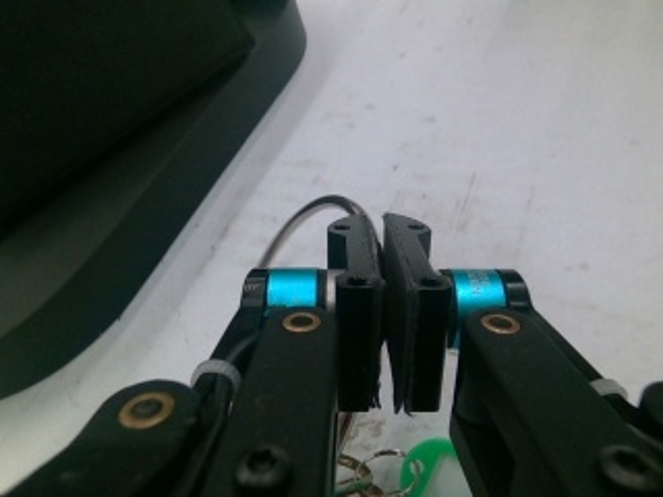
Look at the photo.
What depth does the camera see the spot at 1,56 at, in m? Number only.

0.220

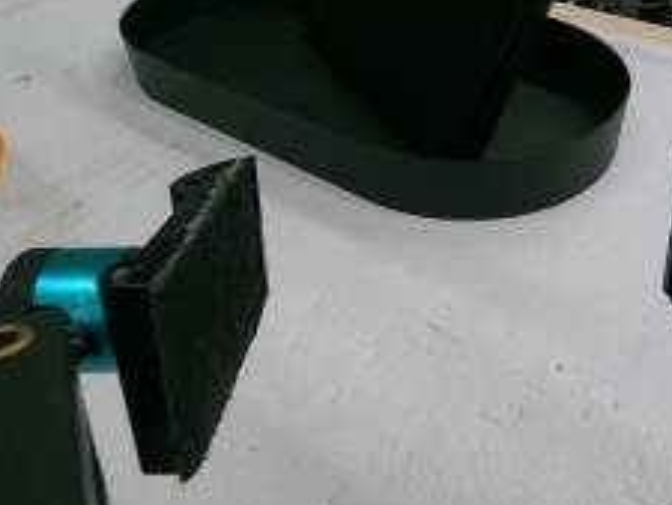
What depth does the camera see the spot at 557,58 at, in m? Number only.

0.342

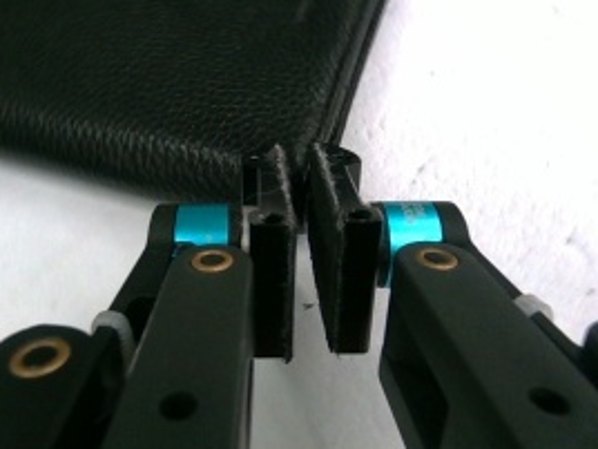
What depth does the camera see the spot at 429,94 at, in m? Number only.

0.138

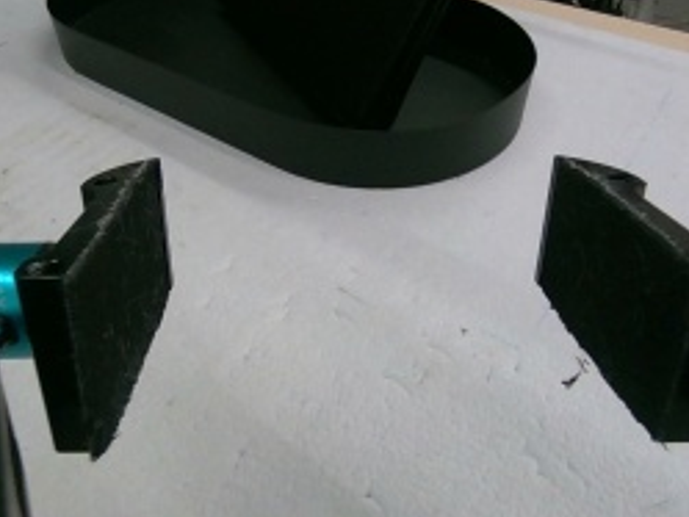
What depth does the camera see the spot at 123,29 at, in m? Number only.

0.368

